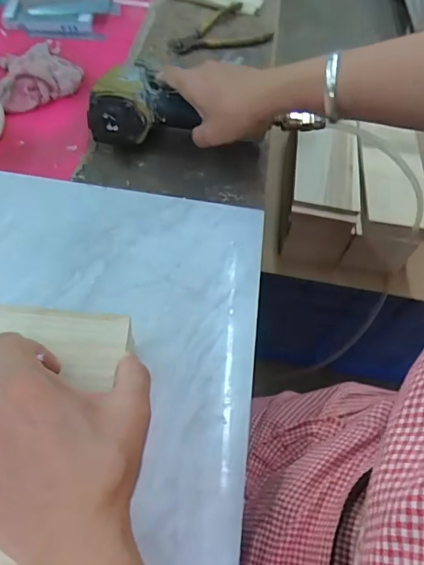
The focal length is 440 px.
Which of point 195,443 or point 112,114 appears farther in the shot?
point 112,114

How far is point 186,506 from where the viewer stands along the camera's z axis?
1.031 ft

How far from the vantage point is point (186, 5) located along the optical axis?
2.256 feet

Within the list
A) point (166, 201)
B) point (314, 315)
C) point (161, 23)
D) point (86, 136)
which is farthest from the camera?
point (314, 315)

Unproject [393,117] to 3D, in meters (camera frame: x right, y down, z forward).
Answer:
(0.150, -0.137, 0.365)

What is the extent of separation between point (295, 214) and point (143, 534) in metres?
0.495

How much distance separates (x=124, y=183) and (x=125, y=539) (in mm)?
365

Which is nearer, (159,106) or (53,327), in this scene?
(53,327)

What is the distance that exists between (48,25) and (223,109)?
380 mm

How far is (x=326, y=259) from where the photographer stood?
74.6cm

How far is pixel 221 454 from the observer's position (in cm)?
33.7

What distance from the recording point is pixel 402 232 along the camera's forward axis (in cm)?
67.6

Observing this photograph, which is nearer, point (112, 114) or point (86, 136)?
point (112, 114)

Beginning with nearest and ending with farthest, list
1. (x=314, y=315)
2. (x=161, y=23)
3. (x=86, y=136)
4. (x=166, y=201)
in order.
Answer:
1. (x=166, y=201)
2. (x=86, y=136)
3. (x=161, y=23)
4. (x=314, y=315)

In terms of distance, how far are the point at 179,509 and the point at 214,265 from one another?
0.209 meters

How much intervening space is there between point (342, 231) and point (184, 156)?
31.3cm

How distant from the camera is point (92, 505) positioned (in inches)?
8.38

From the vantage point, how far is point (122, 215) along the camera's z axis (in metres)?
0.443

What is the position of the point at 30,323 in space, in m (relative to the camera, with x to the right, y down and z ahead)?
(-0.129, 0.029, 0.312)

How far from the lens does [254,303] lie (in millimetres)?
409

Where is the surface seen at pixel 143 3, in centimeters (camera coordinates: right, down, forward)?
(-10.8, -43.9, 68.4)

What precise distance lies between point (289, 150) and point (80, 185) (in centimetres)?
28.9

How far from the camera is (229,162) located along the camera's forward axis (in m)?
0.503
